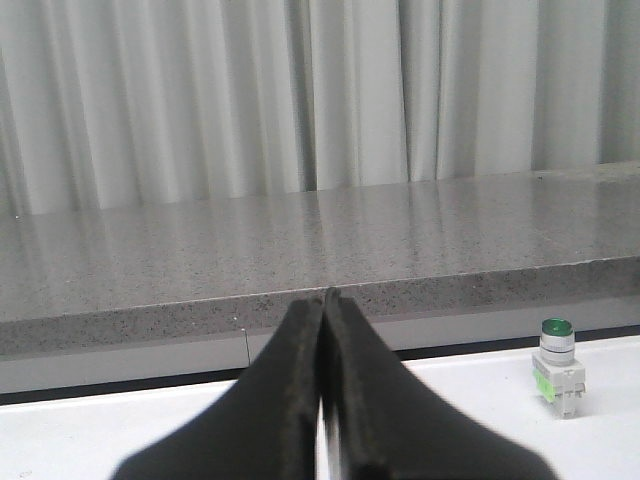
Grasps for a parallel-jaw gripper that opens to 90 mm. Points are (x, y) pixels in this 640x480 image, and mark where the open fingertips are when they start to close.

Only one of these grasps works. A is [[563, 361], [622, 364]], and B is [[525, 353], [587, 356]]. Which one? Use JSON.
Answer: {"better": "B", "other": "finger_hits_object"}

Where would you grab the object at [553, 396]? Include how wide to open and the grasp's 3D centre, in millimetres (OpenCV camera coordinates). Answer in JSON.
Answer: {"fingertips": [[525, 351], [588, 358]], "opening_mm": 50, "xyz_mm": [206, 120, 433]}

